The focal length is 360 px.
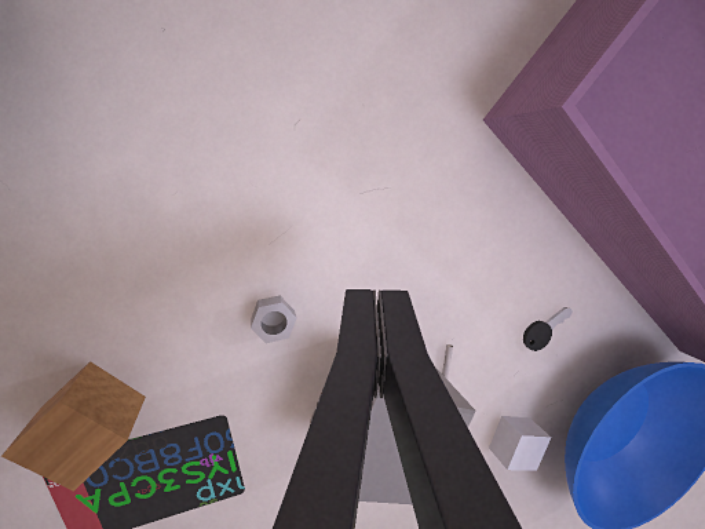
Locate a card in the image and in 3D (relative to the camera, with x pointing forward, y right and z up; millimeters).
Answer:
(154, 478), at (190, -103, -112)

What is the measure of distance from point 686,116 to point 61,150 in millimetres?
329

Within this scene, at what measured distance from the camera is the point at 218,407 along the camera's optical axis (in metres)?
0.190

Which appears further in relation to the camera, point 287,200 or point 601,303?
point 601,303

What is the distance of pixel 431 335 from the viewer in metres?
0.215

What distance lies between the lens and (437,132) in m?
0.183

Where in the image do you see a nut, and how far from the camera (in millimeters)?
(278,328), 183 millimeters

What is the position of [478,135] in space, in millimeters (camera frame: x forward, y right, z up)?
(190, 66, 67)

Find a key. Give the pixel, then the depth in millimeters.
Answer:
(544, 329), 235 millimeters

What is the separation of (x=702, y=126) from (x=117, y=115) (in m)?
0.322

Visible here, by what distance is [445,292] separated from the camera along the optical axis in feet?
0.689

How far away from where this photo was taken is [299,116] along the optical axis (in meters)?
0.164

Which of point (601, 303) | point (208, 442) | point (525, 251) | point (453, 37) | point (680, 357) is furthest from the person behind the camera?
point (680, 357)

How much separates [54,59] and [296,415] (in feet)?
0.630

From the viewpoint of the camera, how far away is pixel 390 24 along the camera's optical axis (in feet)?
0.537

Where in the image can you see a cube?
(77, 427)

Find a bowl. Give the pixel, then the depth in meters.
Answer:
[636, 444], 0.291 meters

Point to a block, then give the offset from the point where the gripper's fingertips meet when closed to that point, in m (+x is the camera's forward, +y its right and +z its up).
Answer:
[519, 442], offset (0.110, 0.099, -0.098)

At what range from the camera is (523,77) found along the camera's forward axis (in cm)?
18.0

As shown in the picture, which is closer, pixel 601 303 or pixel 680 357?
pixel 601 303

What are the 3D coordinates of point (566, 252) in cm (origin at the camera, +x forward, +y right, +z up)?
(22.7, 13.3, 0.7)

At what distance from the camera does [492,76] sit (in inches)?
7.22

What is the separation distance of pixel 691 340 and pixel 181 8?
0.355 metres
